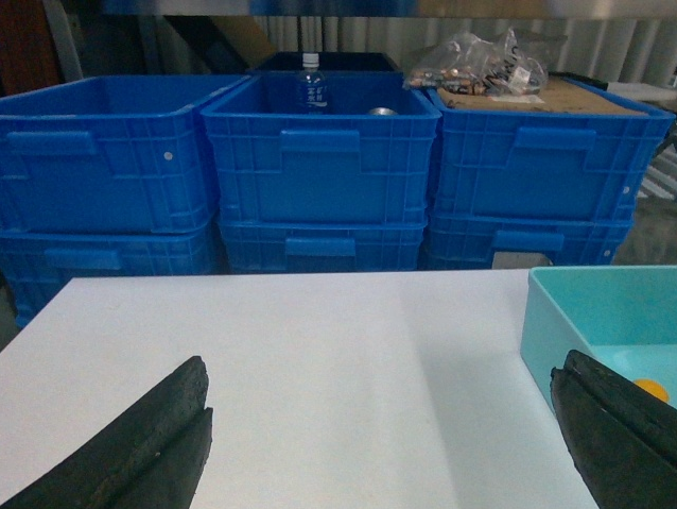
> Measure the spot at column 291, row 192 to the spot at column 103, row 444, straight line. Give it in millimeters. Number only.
552
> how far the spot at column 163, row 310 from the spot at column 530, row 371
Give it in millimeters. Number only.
431
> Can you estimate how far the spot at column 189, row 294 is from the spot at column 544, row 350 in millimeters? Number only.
428
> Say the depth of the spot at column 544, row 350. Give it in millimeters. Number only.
394
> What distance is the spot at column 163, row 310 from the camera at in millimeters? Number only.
539
